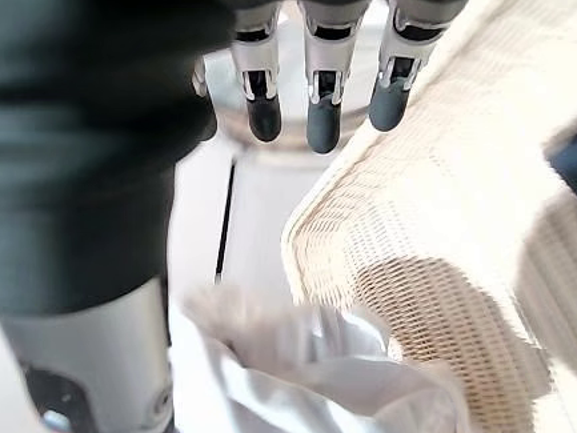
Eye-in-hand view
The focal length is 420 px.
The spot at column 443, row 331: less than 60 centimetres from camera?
yes
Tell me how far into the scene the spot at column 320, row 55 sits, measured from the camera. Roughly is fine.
15 centimetres
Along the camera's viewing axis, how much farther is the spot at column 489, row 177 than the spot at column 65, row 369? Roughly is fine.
25 centimetres
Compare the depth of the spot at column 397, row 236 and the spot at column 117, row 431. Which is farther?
the spot at column 397, row 236
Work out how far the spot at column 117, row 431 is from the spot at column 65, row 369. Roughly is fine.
2 centimetres
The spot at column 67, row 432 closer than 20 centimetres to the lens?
yes
